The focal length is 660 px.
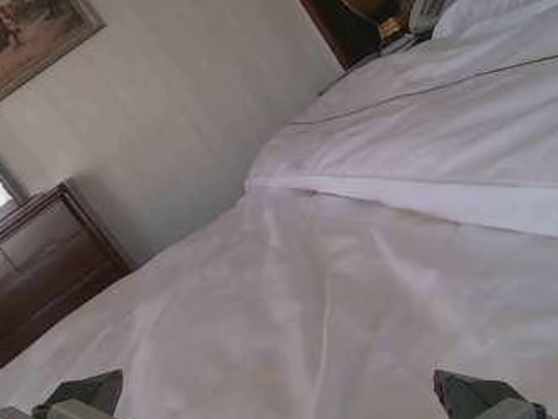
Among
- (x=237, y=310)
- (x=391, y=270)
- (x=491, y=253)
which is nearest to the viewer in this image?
(x=491, y=253)

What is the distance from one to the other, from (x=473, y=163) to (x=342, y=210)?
333 mm

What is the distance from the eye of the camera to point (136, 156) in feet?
11.338

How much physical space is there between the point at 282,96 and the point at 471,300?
10.351 ft

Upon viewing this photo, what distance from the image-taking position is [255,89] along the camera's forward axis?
11.741 ft

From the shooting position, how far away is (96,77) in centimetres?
337.7

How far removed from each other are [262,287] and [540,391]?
0.474 metres

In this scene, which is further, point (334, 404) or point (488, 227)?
point (488, 227)

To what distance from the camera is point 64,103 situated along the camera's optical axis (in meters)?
3.347

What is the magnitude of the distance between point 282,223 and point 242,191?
2539mm

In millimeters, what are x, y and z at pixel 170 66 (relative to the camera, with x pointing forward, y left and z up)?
(3461, 574, 752)

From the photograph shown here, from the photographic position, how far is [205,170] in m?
3.547

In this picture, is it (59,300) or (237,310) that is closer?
(237,310)

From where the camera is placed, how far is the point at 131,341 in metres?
1.010

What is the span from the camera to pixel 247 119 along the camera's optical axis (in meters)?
3.582

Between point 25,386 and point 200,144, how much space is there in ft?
8.178

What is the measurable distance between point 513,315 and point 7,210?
10.498ft

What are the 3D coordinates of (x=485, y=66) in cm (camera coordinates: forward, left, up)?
(85.6, -26.2, 18.2)

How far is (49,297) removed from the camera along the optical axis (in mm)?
2952

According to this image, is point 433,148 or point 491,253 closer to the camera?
point 491,253

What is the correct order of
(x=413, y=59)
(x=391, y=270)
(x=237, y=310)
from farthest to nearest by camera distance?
(x=413, y=59), (x=237, y=310), (x=391, y=270)

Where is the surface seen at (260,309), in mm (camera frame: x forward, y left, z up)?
(785, 22, -120)

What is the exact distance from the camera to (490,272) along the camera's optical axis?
0.564m
